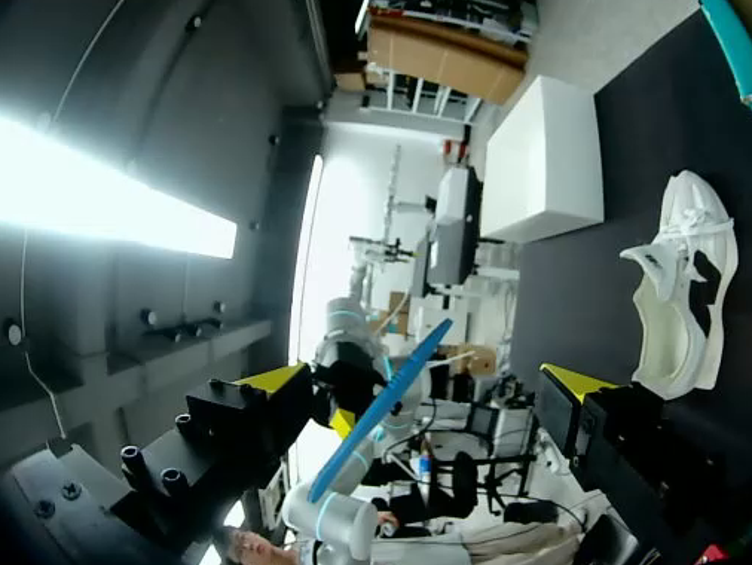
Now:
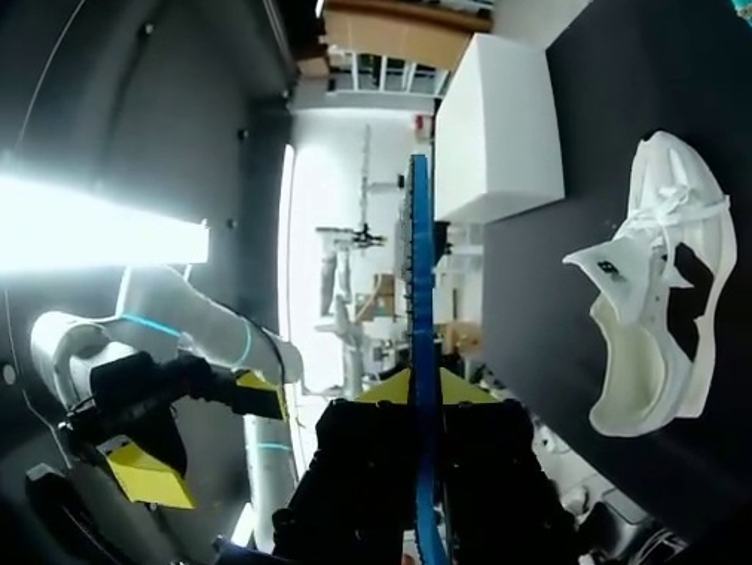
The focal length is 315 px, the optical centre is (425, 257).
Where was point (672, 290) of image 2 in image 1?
[692, 282]
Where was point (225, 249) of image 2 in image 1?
[246, 250]
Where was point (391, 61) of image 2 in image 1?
[426, 84]
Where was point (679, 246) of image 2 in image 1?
[697, 251]
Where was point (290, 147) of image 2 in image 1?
[319, 158]
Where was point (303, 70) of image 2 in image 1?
[340, 84]
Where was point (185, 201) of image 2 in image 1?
[213, 196]
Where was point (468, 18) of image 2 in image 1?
[506, 49]
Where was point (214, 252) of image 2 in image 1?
[238, 250]
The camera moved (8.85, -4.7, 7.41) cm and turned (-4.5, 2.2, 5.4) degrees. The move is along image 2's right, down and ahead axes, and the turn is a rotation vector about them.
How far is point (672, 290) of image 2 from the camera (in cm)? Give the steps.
Match in image 1: (692, 282)
Lens distortion: too large to triangulate
Depth by eye ≈ 19.6 cm
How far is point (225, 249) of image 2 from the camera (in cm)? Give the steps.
Match in image 1: (246, 250)
Lens distortion: too large to triangulate
Depth by eye ≈ 394.3 cm
